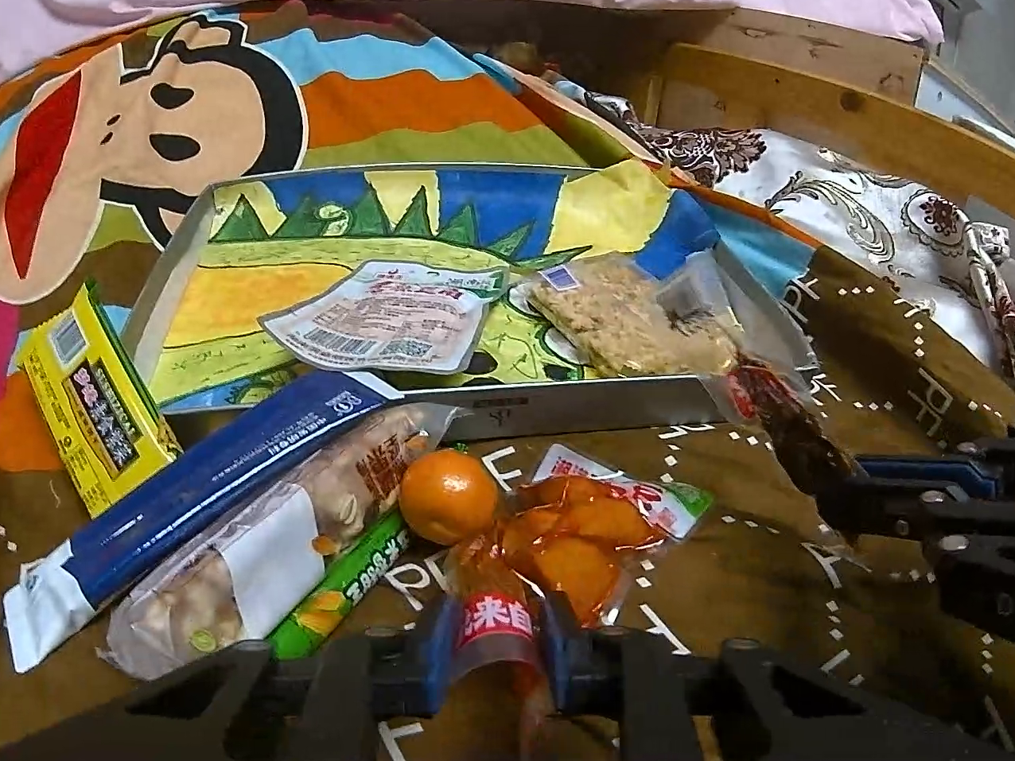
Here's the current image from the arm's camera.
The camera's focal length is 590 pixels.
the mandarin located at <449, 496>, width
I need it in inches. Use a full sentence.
The physical width of the mandarin located at <449, 496> comes out to 1.3 inches.
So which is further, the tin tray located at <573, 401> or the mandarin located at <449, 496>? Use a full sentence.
Out of the tin tray located at <573, 401> and the mandarin located at <449, 496>, the one further from the camera is the tin tray.
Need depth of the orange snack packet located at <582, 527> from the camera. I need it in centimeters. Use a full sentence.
In camera coordinates, the orange snack packet located at <582, 527> has a depth of 18.9 centimeters.
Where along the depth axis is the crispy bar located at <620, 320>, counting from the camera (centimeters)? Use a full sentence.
Looking through the camera, the crispy bar located at <620, 320> is about 30.2 centimeters away.
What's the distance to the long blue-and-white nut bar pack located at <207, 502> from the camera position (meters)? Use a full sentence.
The estimated depth of the long blue-and-white nut bar pack located at <207, 502> from the camera is 0.175 meters.
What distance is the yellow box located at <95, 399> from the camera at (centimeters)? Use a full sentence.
From the lens, the yellow box located at <95, 399> is about 20.0 centimeters away.
